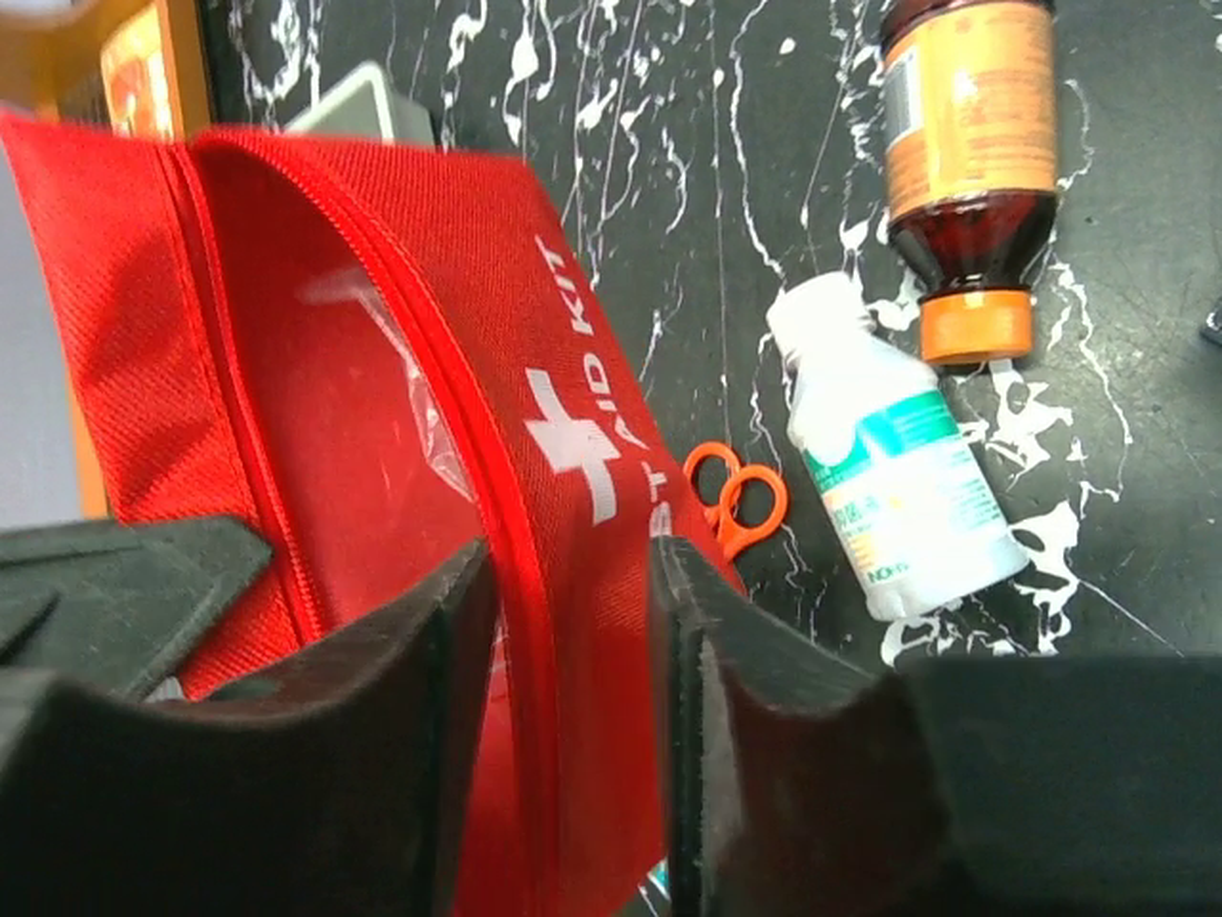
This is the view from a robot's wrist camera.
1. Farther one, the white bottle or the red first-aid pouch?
the white bottle
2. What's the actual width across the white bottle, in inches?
~1.6 in
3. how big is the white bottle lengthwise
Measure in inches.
~3.9 in
